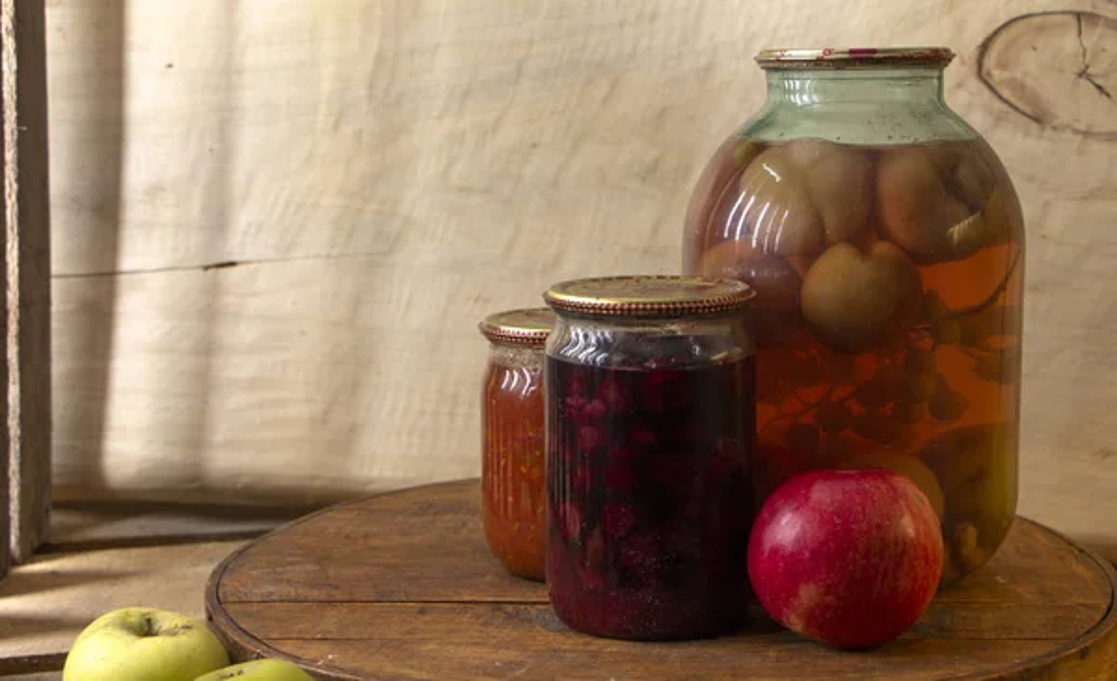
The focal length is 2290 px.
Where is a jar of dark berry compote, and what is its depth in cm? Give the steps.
Pixel: (648, 456)
Opposite edges: (648, 639), (652, 278)
Size in pixels = √((652 − 648)² + (639 − 278)²) = 361 px
Real size ≈ 15.2 cm
Distance = focal length × real size ÷ size in pixels = 2290 × 15.2 ÷ 361 = 96.4 cm
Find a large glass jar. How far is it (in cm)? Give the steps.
Pixel: (874, 283)
Opposite edges: (807, 53), (959, 574)
Size in pixels = √((959 − 807)² + (574 − 53)²) = 543 px
Real size ≈ 24.0 cm
Distance = focal length × real size ÷ size in pixels = 2290 × 24.0 ÷ 543 = 101.2 cm
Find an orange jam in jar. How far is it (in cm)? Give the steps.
Pixel: (514, 440)
Opposite edges: (514, 311), (514, 574)
Size in pixels = 574 − 311 = 263 px
Real size ≈ 12.2 cm
Distance = focal length × real size ÷ size in pixels = 2290 × 12.2 ÷ 263 = 106.2 cm
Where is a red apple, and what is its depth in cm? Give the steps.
Pixel: (846, 555)
Opposite edges: (749, 560), (941, 551)
Size in pixels = √((941 − 749)² + (560 − 551)²) = 192 px
Real size ≈ 8.0 cm
Distance = focal length × real size ÷ size in pixels = 2290 × 8.0 ÷ 192 = 95.4 cm
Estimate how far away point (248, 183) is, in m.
1.358
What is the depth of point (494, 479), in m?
1.078
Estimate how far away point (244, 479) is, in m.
1.397
